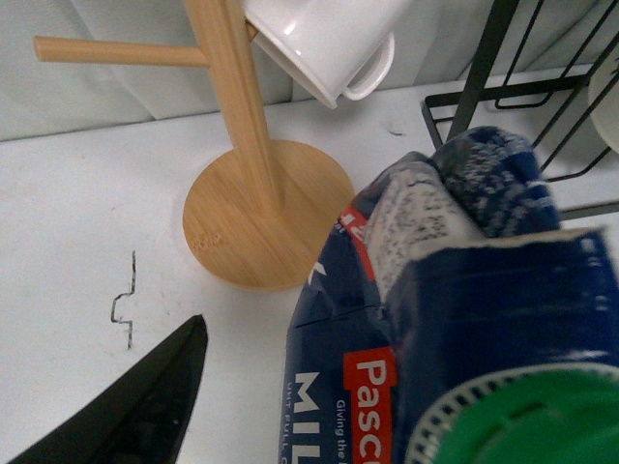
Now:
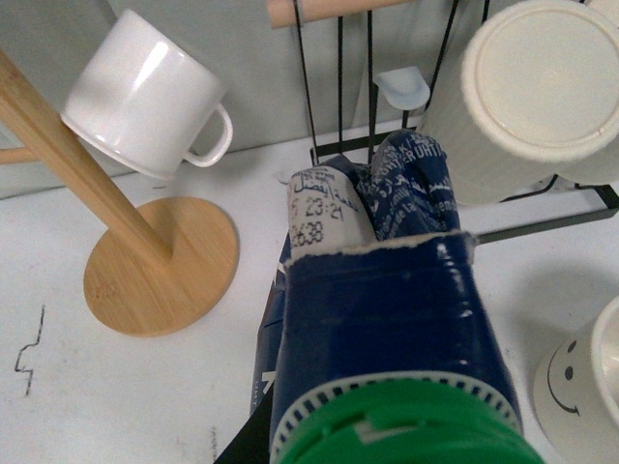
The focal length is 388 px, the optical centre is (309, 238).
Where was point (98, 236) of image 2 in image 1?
[192, 178]
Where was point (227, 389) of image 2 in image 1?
hidden
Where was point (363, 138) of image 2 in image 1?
[482, 90]
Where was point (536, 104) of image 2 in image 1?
out of view
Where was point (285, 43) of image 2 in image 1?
out of view
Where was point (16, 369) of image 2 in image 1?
[113, 320]
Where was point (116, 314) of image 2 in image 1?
[228, 264]
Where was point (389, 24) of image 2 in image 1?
out of view
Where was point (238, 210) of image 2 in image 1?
[347, 159]
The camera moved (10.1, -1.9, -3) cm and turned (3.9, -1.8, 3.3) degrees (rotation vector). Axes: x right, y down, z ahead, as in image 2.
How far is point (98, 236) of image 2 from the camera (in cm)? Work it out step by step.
Match in image 1: (192, 178)
Lens distortion: small
Without the rotation = (192, 178) rotated by (-3.9, 1.8, -3.3) degrees = (204, 212)
Parallax in x = 204 - 98 = 106 px
Pixels from centre = 204 - 309 = -105 px
Depth = (focal length * move right - pixels from centre * move ahead) / parallax = (388 * 10.1 - (-105) * (-3)) / 106 = (3918.8 - 315) / 106 = 3603.8 / 106 = 34.0 cm
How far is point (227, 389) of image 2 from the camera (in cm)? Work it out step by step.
Match in image 1: hidden, so can't triangulate
Estimated depth: about 26.5 cm
